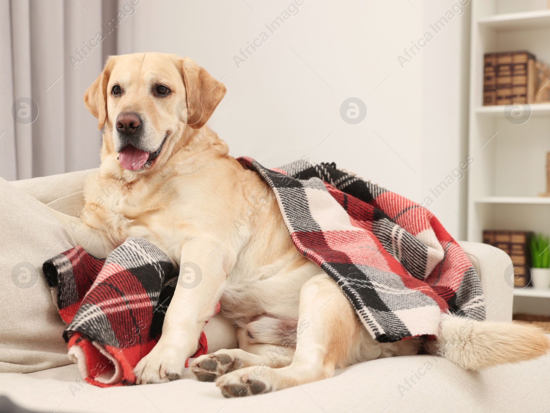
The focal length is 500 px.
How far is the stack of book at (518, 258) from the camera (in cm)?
290.6
